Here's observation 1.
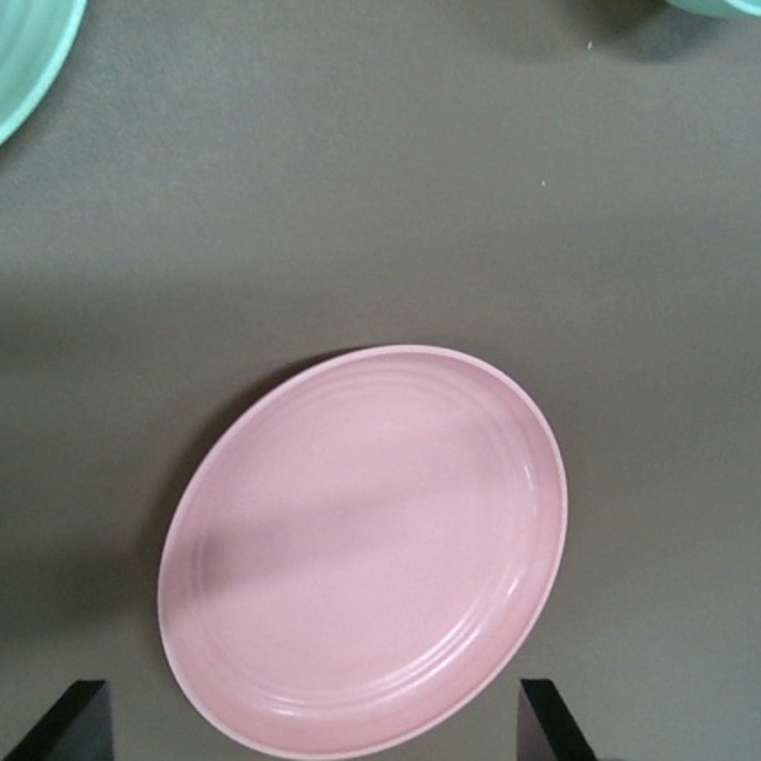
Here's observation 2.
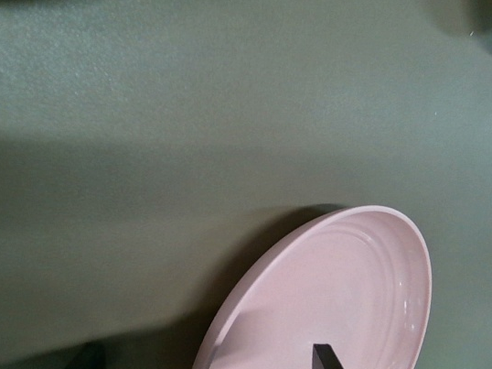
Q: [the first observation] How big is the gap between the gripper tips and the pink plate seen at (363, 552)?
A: Around 16.1 centimetres, I'd say.
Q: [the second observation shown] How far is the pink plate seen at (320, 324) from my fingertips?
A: approx 8.9 centimetres
